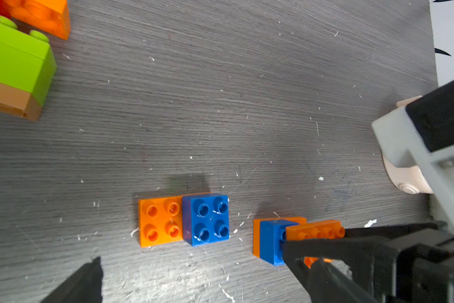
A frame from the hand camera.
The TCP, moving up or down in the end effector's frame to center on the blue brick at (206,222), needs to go 0.03 m down.
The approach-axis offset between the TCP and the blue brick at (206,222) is 0.06 m.
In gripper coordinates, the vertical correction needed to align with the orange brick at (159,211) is 0.03 m down.
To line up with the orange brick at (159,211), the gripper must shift left.
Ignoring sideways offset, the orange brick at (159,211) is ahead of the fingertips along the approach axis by 0.07 m.
